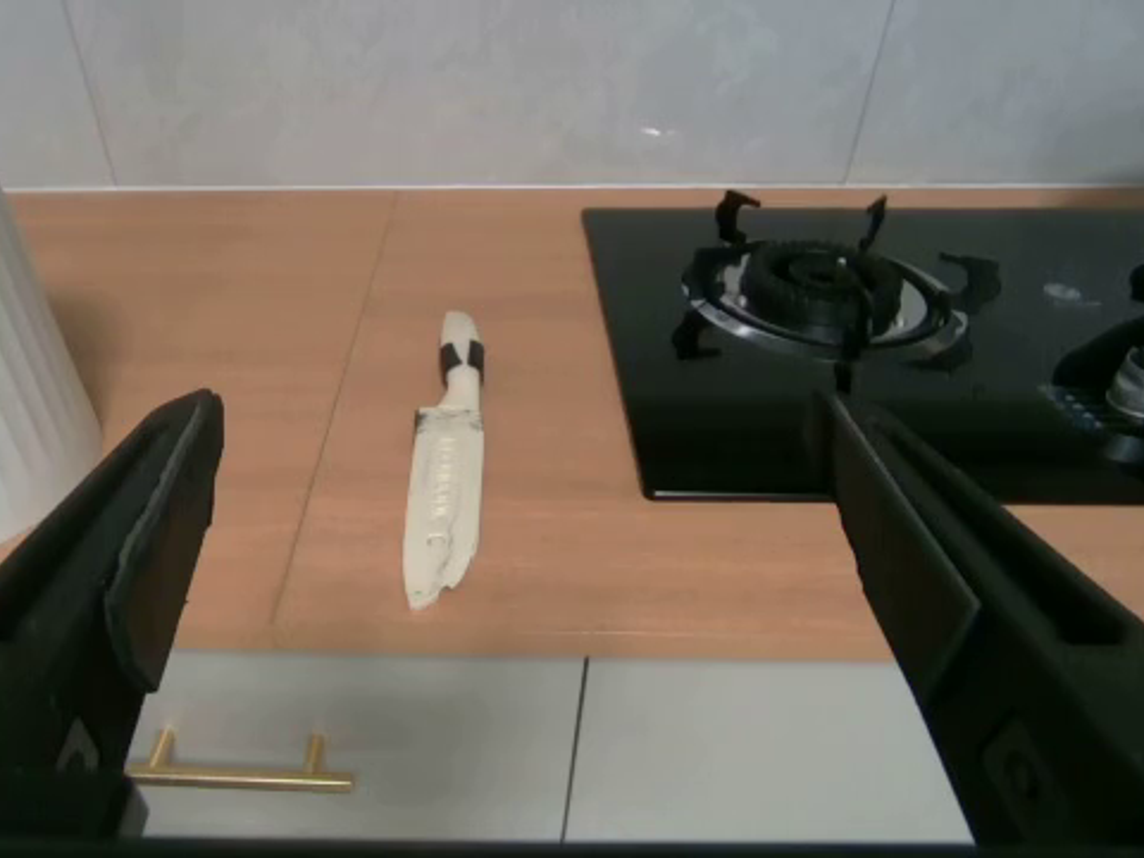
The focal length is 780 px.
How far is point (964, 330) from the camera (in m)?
0.545
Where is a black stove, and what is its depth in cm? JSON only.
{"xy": [975, 313], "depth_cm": 56.2}
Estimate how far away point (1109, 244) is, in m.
0.641
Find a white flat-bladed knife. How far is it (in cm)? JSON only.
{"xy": [442, 539], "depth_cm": 39.0}
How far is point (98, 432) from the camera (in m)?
0.477
